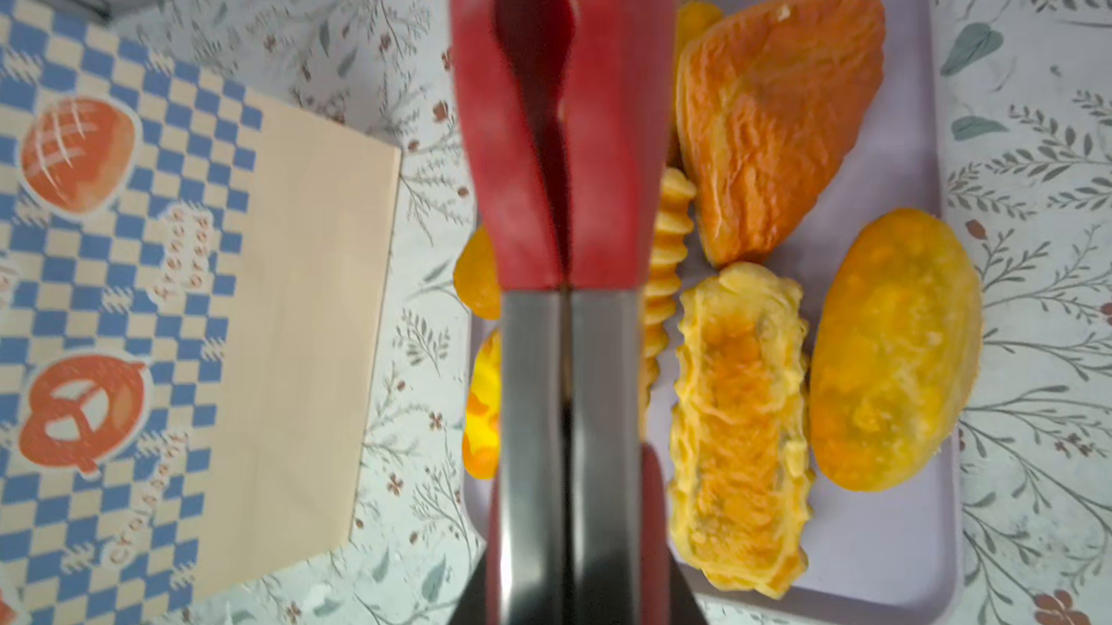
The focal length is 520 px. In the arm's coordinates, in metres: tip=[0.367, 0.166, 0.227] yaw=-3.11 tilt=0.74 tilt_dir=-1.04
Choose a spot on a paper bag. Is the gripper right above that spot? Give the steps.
Paper bag: at (84, 294)
Spot straight below the gripper: (714, 435)
Error right in the picture: about -0.278 m
Error up in the picture: about 0.064 m
Picture right, in the arm's axes = (cos(yaw), sin(yaw)) = (cos(-3.11), sin(-3.11)) = (-1.000, -0.032)
Picture up, in the arm's axes = (-sin(yaw), cos(yaw)) = (0.032, -1.000)
Move = error right * picture right + error up * picture up = -0.278 * (-1.000, -0.032) + 0.064 * (0.032, -1.000) = (0.280, -0.055) m
Target = tip + move = (0.367, 0.166) + (0.280, -0.055) = (0.647, 0.111) m
Distance to move = sqrt(0.280^2 + (-0.055)^2) = 0.285 m
Lined up (within 0.02 m)? 0.285 >= 0.02, so no
